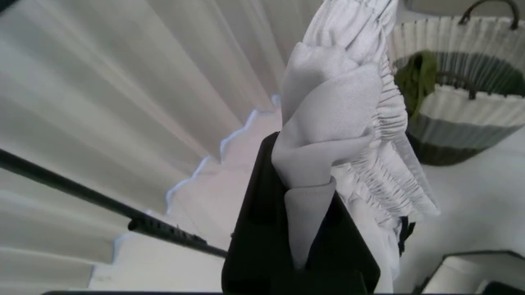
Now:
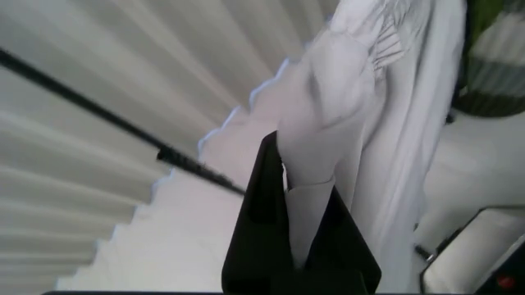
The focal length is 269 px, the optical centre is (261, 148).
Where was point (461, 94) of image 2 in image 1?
[415, 145]
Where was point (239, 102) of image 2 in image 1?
[209, 152]
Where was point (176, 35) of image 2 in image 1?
[147, 91]
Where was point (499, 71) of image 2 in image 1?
[443, 127]
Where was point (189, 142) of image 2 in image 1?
[157, 195]
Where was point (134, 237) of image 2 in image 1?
out of view
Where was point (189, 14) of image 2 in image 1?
[160, 71]
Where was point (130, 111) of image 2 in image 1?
[95, 166]
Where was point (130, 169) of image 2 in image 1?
[91, 226]
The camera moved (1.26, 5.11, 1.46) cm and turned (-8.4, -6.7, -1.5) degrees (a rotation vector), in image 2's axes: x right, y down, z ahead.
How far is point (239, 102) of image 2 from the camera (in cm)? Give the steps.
In image 1: (209, 152)
Lens distortion: small
With the camera's turn undone = (209, 152) rotated by (8.4, 6.7, 1.5) degrees = (241, 112)
Shift in y = 112 - 102 = 10 px
Pixels from centre = 112 - 148 = -36 px
Depth = (focal length * move down - pixels from centre * move ahead) / shift = (269 * 5.11 - (-36) * 1.46) / 10 = (1374.59 - (-52.56)) / 10 = 1427.15 / 10 = 142.7 cm
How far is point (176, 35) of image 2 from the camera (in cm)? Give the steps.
In image 1: (147, 91)
Lens distortion: small
With the camera's turn undone = (147, 91) rotated by (8.4, 6.7, 1.5) degrees = (181, 49)
Shift in y = 49 - 35 = 14 px
Pixels from centre = 49 - 148 = -99 px
Depth = (focal length * move down - pixels from centre * move ahead) / shift = (269 * 5.11 - (-99) * 1.46) / 14 = (1374.59 - (-144.54)) / 14 = 1519.13 / 14 = 108.5 cm
